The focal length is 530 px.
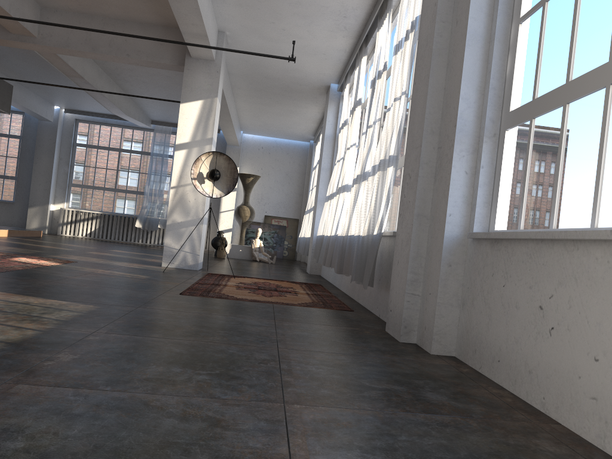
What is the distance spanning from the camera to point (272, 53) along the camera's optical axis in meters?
9.52

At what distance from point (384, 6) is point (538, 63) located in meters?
4.36

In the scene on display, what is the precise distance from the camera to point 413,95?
14.6ft

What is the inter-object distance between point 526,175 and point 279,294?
12.4ft

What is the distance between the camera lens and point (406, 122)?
18.3ft

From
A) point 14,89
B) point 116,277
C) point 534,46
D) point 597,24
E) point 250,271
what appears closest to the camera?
point 597,24

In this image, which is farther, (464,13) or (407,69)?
(407,69)

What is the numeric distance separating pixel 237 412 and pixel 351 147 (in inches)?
260

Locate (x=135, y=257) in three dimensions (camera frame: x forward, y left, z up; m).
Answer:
(10.06, 3.67, -0.32)

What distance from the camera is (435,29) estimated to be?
402cm

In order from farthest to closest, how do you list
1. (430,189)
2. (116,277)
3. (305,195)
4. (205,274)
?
(305,195) → (205,274) → (116,277) → (430,189)

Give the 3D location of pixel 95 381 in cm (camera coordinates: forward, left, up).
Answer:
(222, 97, -59)

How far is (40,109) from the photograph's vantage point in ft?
50.8

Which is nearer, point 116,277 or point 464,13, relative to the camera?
point 464,13

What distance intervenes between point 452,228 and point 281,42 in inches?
253

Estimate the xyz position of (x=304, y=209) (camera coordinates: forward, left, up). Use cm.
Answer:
(1750, 80, 104)

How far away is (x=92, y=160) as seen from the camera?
17.0 metres

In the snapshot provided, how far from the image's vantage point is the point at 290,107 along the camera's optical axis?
1332cm

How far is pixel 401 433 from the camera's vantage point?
2.01 m

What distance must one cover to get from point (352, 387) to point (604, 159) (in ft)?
5.22

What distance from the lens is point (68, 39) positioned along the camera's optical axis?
339 inches

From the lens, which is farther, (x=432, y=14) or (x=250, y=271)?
(x=250, y=271)

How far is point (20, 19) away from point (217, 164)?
10.9 ft
